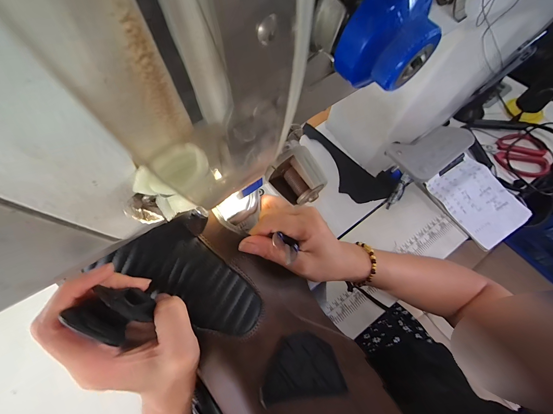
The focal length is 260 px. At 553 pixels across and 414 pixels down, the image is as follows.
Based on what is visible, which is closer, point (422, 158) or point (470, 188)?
point (422, 158)

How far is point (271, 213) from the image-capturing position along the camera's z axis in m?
0.237

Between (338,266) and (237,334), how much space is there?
0.360 ft

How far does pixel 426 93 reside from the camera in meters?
0.285

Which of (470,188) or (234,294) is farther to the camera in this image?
(470,188)

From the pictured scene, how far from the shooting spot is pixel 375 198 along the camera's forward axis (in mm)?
444

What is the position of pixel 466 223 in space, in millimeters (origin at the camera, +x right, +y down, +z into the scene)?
(297, 25, 408)

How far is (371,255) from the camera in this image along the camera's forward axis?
28.6 centimetres

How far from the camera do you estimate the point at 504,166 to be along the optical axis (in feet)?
1.514

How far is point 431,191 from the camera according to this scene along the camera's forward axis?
0.432 metres

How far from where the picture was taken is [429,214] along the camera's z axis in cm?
43.1

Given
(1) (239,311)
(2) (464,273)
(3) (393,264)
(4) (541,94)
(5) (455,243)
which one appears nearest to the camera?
(1) (239,311)

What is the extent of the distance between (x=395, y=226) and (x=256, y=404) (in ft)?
1.115

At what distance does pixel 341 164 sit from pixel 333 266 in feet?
0.846

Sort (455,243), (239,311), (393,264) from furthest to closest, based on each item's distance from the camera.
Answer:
(455,243) → (393,264) → (239,311)

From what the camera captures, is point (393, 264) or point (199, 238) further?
point (393, 264)

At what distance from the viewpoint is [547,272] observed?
1.244 metres

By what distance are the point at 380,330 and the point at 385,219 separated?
0.236 metres

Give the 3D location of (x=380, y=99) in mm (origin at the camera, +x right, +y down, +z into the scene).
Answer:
(132, -136, 331)

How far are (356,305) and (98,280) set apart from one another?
32.4 cm

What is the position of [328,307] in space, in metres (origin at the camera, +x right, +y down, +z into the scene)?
(0.075, 0.144, 0.377)

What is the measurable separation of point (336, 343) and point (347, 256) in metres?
0.082

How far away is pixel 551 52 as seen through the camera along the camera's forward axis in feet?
1.776
